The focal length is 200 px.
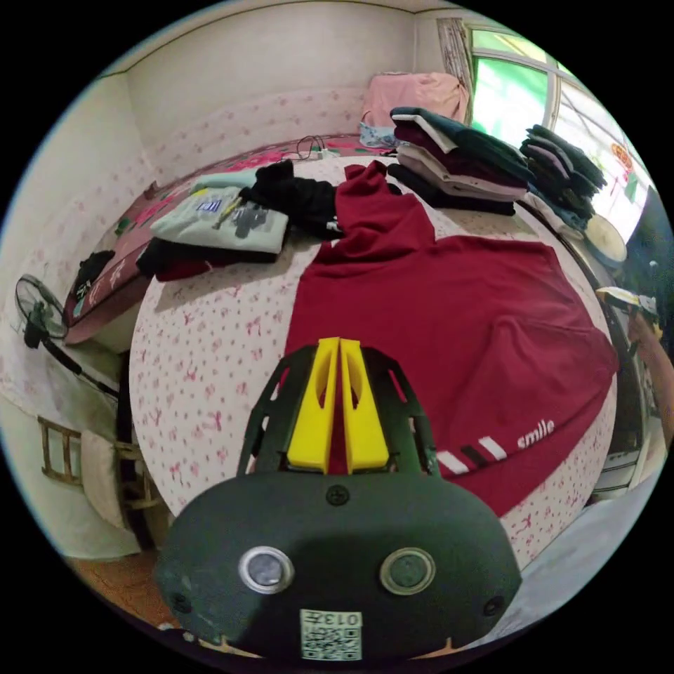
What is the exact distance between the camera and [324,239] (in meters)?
0.32

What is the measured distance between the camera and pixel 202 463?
0.17 m

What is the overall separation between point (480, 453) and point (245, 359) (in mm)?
280

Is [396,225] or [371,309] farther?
[396,225]

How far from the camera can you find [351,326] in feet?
0.75

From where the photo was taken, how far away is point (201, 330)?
9.65 inches

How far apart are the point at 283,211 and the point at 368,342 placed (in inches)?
9.55

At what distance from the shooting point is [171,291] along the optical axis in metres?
0.29

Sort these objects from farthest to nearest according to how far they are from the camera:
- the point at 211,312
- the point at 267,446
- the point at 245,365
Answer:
1. the point at 211,312
2. the point at 245,365
3. the point at 267,446

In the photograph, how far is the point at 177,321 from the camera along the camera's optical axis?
0.26 metres

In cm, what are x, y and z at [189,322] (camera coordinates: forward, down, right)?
(25.3, -2.9, -23.2)

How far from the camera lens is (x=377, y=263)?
0.886 ft

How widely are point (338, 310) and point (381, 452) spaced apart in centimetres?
19.3

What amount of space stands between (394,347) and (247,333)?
7.16 inches

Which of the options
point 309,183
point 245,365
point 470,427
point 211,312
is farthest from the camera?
point 309,183

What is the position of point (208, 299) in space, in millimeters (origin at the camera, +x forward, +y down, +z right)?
(271, -66, -211)

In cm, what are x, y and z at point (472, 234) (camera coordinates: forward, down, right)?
(32.4, -22.2, 27.5)

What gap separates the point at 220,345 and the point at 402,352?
226 millimetres

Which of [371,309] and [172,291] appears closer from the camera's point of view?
[371,309]

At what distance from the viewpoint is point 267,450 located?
0.06 metres

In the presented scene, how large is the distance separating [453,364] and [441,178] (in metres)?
0.40

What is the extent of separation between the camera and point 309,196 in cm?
30.8
